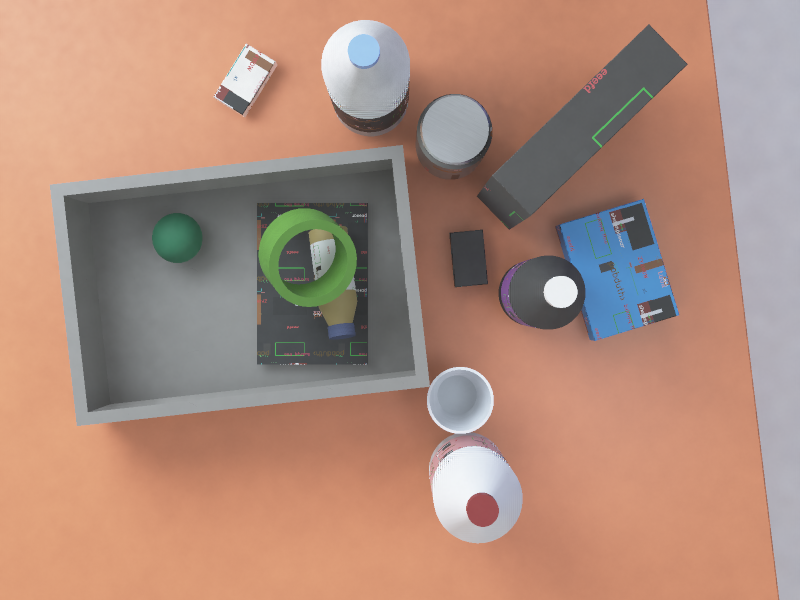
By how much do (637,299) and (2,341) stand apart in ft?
2.392

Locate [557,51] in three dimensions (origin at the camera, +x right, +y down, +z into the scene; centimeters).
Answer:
(18.2, -28.7, 161.0)

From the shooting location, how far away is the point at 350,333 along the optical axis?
60.76 inches

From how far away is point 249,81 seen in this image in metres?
1.584

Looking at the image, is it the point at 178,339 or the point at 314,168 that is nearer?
the point at 314,168

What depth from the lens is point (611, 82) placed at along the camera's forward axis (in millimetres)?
1340

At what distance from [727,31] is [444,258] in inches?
42.62

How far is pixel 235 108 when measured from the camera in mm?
1584

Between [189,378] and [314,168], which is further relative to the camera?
[189,378]

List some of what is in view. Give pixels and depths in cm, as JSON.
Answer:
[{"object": "bottle", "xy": [474, 488], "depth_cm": 132.8}, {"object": "box", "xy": [245, 80], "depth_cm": 158.4}]

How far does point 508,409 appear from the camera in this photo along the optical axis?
1.610 metres

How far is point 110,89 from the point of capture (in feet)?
5.281

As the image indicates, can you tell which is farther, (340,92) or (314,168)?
(314,168)

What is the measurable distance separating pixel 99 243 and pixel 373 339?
0.335 metres

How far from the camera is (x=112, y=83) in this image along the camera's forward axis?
1.610m

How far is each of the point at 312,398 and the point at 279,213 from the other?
0.234m

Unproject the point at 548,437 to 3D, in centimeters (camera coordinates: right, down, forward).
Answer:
(17.2, 15.9, 161.0)

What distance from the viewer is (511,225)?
1.551 meters
